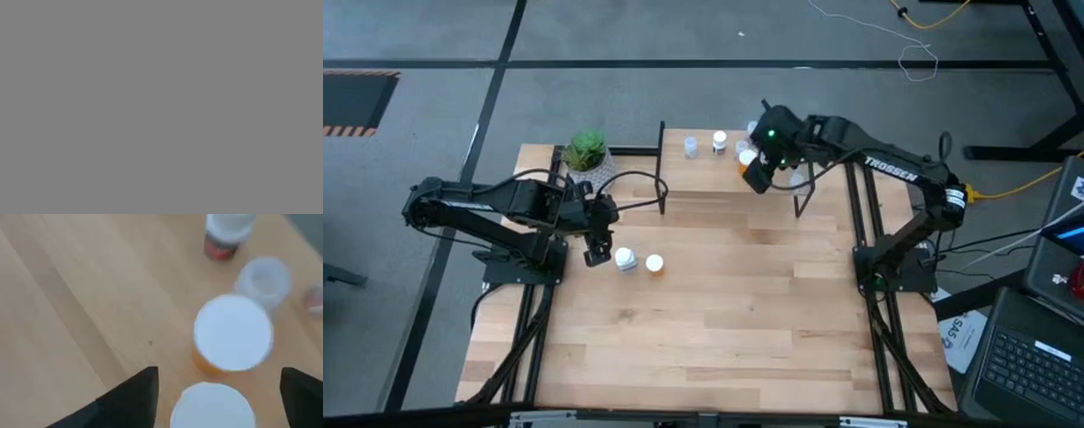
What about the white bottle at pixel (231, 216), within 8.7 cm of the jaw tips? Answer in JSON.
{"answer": false}
